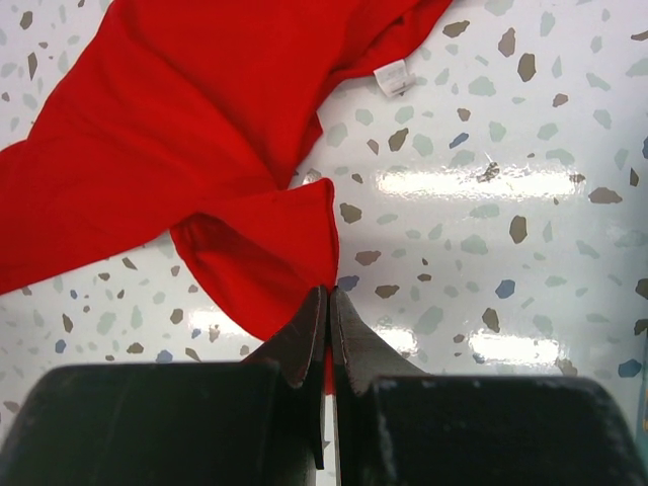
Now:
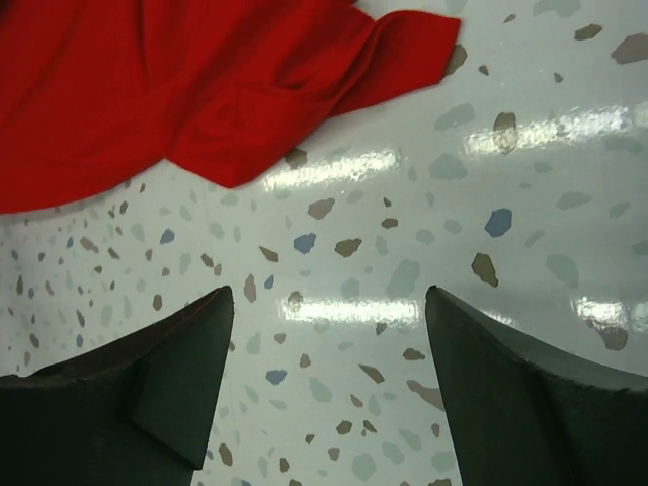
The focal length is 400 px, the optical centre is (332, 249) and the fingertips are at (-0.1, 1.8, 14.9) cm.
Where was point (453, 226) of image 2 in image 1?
[472, 286]
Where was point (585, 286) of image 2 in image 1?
[556, 337]
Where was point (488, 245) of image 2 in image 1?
[496, 303]
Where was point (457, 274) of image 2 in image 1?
[470, 321]
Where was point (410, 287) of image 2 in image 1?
[434, 327]
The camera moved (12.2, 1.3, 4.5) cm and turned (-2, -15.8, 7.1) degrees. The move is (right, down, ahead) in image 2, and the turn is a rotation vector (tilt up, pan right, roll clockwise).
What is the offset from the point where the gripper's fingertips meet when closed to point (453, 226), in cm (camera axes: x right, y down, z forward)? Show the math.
Same point in image 1: (472, 286)
Lens distortion: small
With the camera's turn undone = (472, 286) rotated by (2, 15.8, -7.1) degrees = (616, 249)
Shift in x = 616 − 453 = 163 px
Pixels from centre = 616 − 332 = 284 px
Depth = (focal length × move right − pixels from centre × move ahead) ÷ shift = (400 × 12.2 − 284 × 4.5) ÷ 163 = (4880 − 1278) ÷ 163 = 3602 ÷ 163 = 22.1 cm
Right of the camera = (x − centre x) × depth ÷ focal length = (453 − 332) × 22.1 ÷ 400 = 6.7 cm
Down from the camera = (y − centre y) × depth ÷ focal length = (226 − 249) × 22.1 ÷ 400 = -1.3 cm
From the fingertips = (right, down, depth) − fingertips = (6.7, -1.3, 22.1) − (-0.1, 1.8, 14.9) = (6.8, -3.1, 7.2) cm
Is that point where the fingertips would close? no
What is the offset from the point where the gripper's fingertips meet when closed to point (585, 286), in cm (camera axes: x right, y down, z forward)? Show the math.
Same point in image 1: (556, 337)
Lens distortion: small
With the camera's turn undone = (556, 337) rotated by (2, 15.8, -7.1) degrees = (742, 299)
Shift in x = 742 − 585 = 157 px
Pixels from centre = 742 − 332 = 410 px
Depth = (focal length × move right − pixels from centre × move ahead) ÷ shift = (400 × 12.2 − 410 × 4.5) ÷ 157 = (4880 − 1845) ÷ 157 = 3035 ÷ 157 = 19.3 cm
Right of the camera ≈ 12.4 cm
Down from the camera ≈ 1.8 cm
From the fingertips = (right, down, depth) − fingertips = (12.4, 1.8, 19.3) − (-0.1, 1.8, 14.9) = (12.5, 0.0, 4.4) cm
Is that point where the fingertips would close? no
